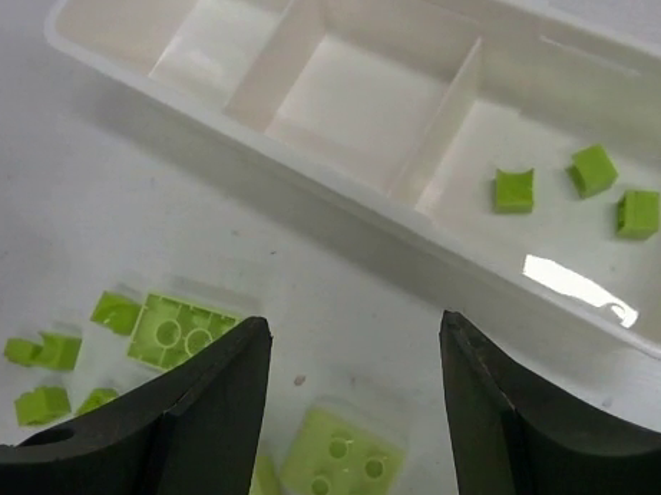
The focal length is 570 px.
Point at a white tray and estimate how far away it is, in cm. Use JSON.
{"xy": [392, 76], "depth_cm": 27.6}
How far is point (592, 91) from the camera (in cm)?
23.0
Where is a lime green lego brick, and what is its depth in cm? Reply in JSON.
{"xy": [45, 403], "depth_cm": 26.1}
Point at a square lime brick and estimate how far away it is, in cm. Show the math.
Pixel: (640, 205)
Edge pixels: (638, 190), (638, 238)
Span in pixels = 238 − 190 = 48 px
Actual span ≈ 2.0 cm
Distance from the camera = focal length × actual span ÷ span in pixels = 570 × 2.0 ÷ 48 = 23.8 cm
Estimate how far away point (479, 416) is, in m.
0.09
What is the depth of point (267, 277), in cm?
26.9
